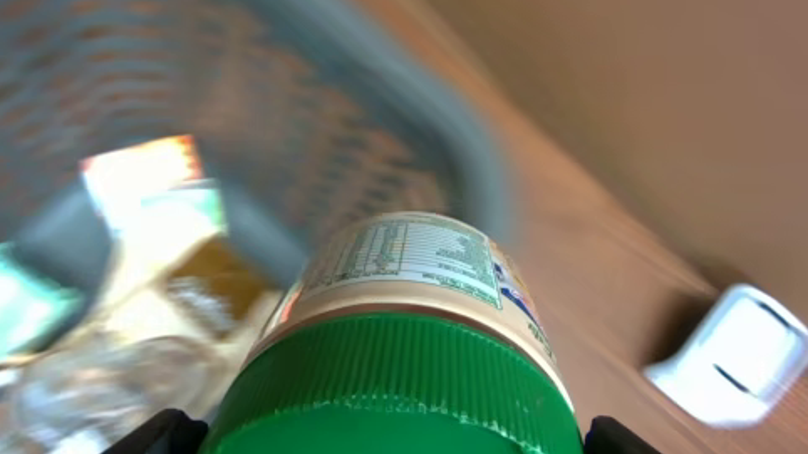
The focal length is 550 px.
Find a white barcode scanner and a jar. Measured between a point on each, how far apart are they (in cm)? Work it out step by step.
White barcode scanner: at (733, 355), depth ≈ 54.1 cm
Jar: at (416, 275), depth ≈ 10.1 cm
Difference in the image plane ≈ 35.6 cm
Depth difference = 54.1 - 10.1 = 44.0 cm
Straight-line distance = √(difference in the image plane² + depth difference²) = √(35.6² + 44.0²) = 56.6 cm
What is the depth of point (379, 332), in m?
0.084
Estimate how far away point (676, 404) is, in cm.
59.1
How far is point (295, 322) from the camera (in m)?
0.093
